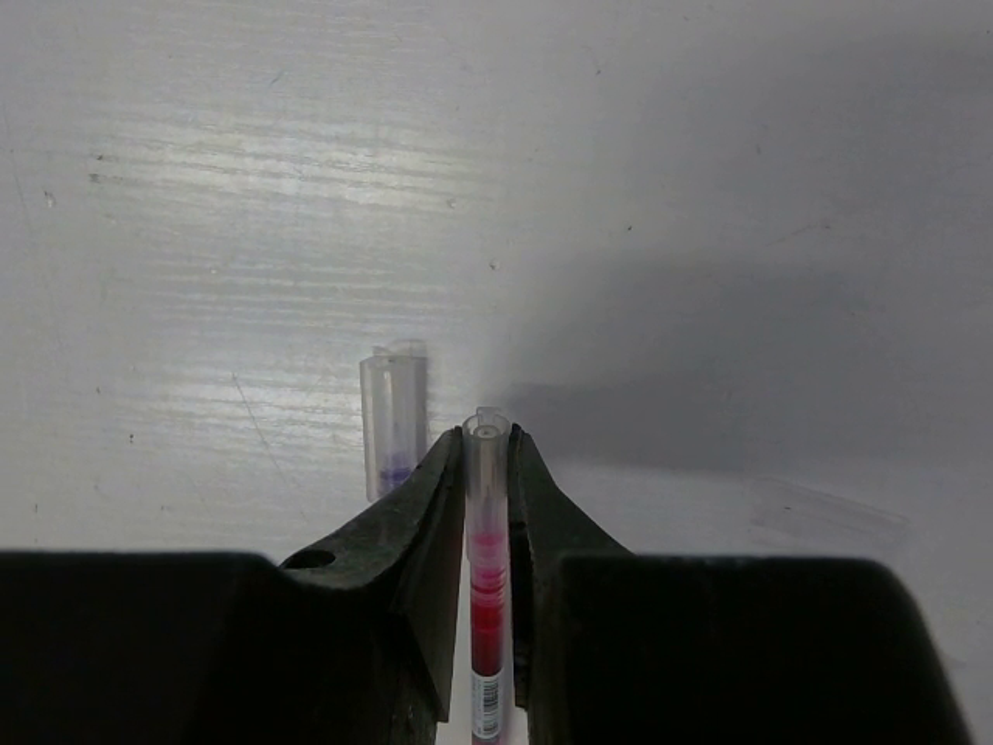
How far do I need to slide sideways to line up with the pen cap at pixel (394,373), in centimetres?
2.5 centimetres to the left.

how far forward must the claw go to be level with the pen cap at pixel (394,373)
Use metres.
Approximately 0.022 metres.

